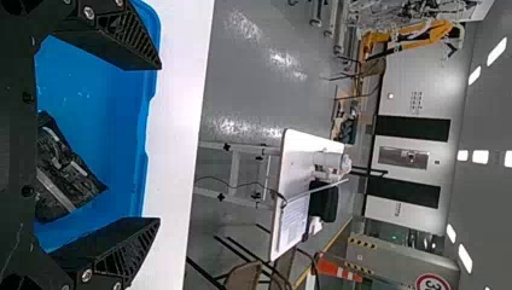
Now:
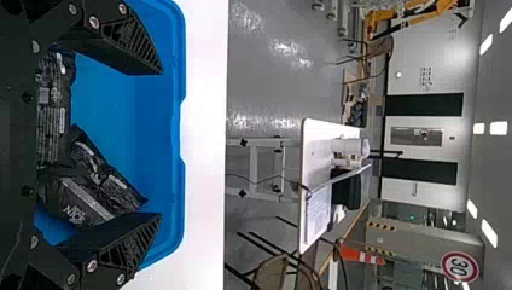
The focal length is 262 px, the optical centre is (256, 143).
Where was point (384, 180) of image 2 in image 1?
[369, 198]
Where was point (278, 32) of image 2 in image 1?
[273, 43]
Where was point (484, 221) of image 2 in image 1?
[461, 246]
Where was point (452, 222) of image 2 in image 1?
[431, 245]
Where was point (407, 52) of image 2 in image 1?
[400, 75]
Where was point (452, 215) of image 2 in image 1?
[432, 238]
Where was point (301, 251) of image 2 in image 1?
[272, 259]
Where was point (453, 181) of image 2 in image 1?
[435, 205]
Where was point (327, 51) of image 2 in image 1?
[322, 66]
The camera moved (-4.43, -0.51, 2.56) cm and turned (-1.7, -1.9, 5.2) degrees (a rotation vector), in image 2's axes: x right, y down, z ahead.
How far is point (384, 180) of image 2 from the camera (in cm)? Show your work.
In image 1: (369, 198)
Lens distortion: small
Corrected for the turn = (369, 198) rotated by (1.7, 1.9, -5.2) degrees = (383, 180)
Shift in x = 383 − 384 = -1 px, too small to triangulate
Depth by eye ≈ 871.6 cm
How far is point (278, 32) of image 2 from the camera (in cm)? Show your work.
In image 1: (273, 43)
Lens distortion: small
Corrected for the turn = (273, 43) rotated by (1.7, 1.9, -5.2) degrees = (272, 32)
Shift in x = 272 − 278 = -6 px, too small to triangulate
Depth by eye ≈ 234.7 cm
